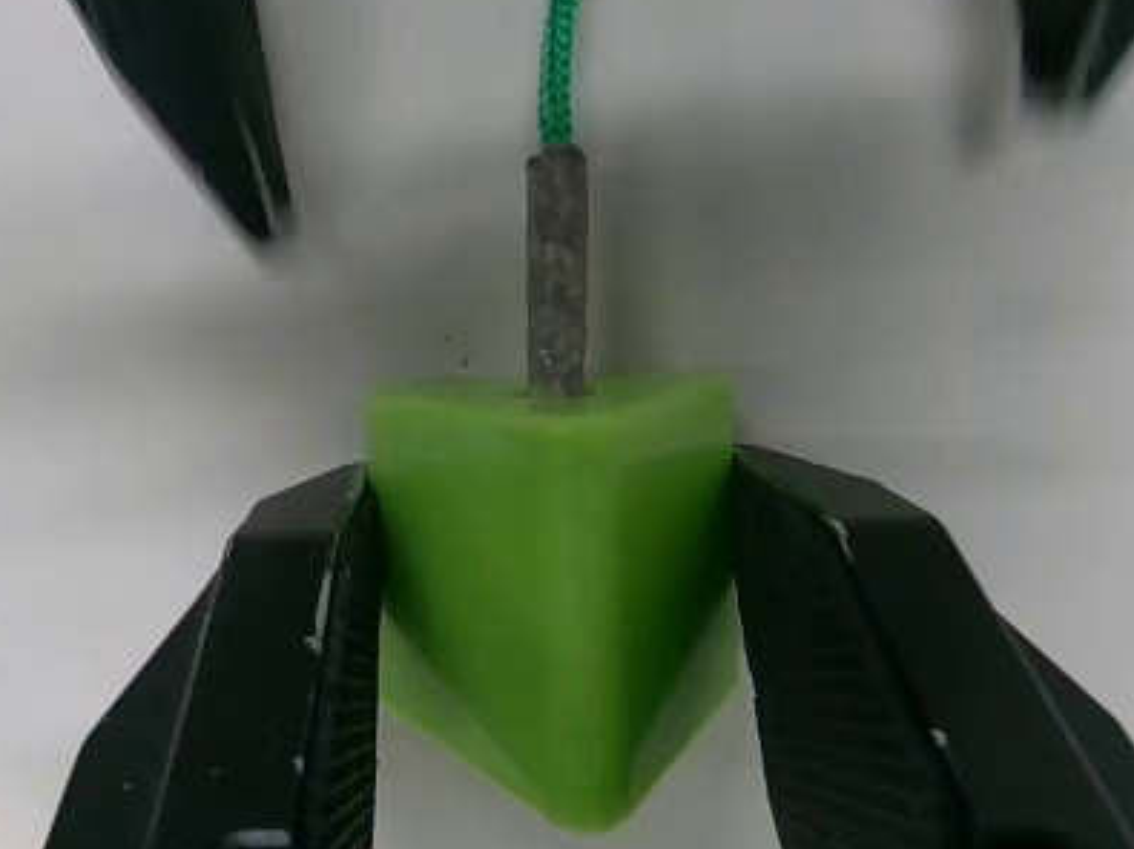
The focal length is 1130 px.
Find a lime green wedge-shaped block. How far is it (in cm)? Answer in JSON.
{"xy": [555, 635], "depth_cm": 7.9}
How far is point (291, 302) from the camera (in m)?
0.10
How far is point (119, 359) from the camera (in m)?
0.10
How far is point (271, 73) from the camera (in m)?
0.10
